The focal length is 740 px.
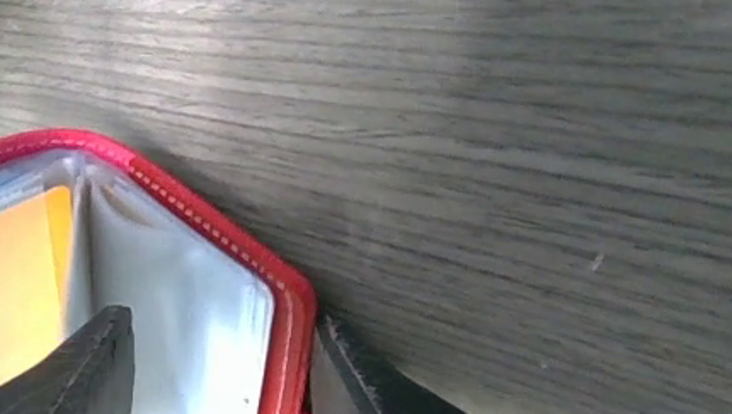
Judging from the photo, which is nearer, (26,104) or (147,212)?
(147,212)

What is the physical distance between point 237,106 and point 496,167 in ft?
0.18

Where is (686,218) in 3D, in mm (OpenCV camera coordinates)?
(41, 2, 105)

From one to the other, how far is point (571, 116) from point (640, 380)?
4.1cm

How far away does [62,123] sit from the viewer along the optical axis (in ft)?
0.62

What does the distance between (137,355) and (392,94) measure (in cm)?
9.1

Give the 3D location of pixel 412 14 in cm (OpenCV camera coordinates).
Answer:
(0.7, -3.0, 11.9)

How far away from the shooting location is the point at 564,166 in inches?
4.44

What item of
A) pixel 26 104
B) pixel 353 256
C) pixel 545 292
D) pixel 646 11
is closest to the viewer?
pixel 646 11

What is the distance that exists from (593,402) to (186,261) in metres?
0.08

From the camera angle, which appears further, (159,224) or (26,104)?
(26,104)

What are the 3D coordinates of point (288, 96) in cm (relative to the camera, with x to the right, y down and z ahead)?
(-1.5, -2.1, 13.9)

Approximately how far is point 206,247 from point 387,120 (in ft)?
0.15

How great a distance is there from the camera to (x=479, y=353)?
132mm

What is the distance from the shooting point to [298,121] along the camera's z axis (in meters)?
0.14

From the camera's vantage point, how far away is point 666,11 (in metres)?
0.10

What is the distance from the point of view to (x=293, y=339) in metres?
0.14

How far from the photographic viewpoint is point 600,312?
117 mm

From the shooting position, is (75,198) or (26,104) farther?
(26,104)

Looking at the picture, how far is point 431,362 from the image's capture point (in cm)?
14.0

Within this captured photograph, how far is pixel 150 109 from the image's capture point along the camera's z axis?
16.5 cm

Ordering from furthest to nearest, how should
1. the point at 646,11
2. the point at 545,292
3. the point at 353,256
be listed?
the point at 353,256 → the point at 545,292 → the point at 646,11
